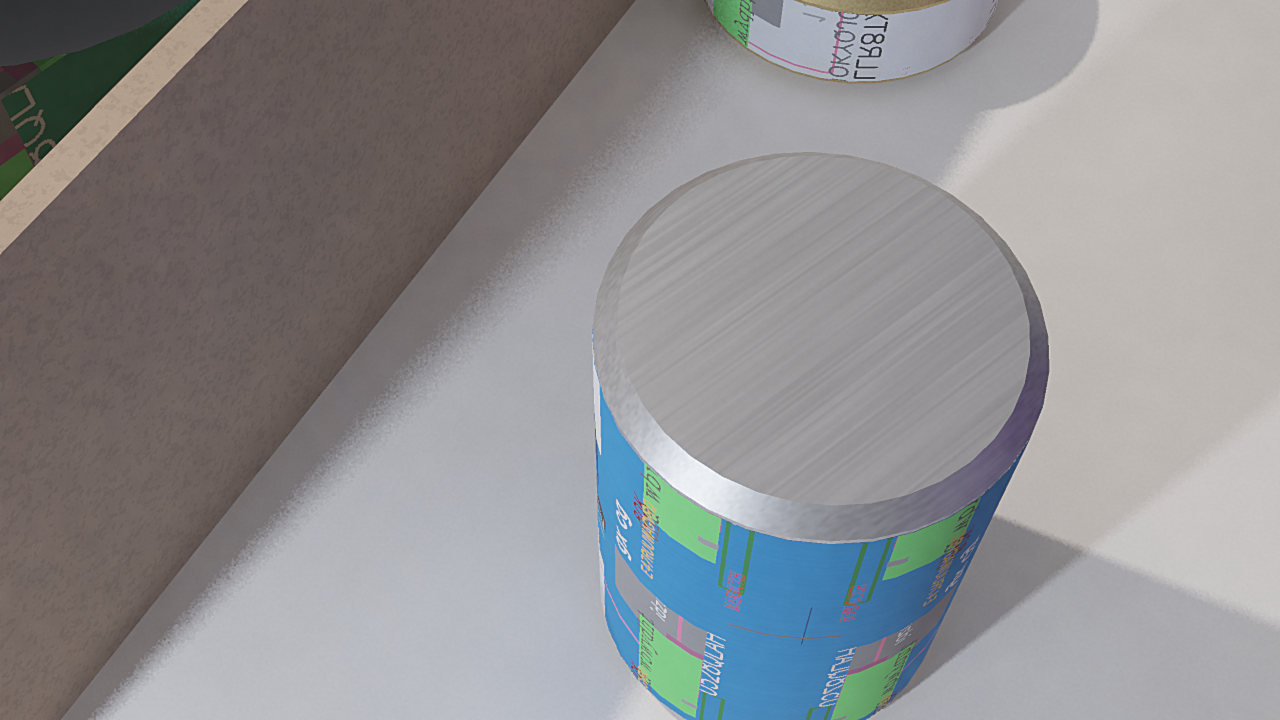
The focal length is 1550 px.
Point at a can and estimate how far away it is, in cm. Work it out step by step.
Pixel: (802, 430)
Edges: (595, 436), (1030, 436)
Apparent size = 1030 − 595 = 435 px
True size ≈ 7.0 cm
Depth = focal length × true size / apparent size = 1550 × 7.0 / 435 = 24.9 cm
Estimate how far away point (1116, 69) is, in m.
0.421
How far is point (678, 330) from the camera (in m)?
0.247
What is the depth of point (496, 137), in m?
0.390
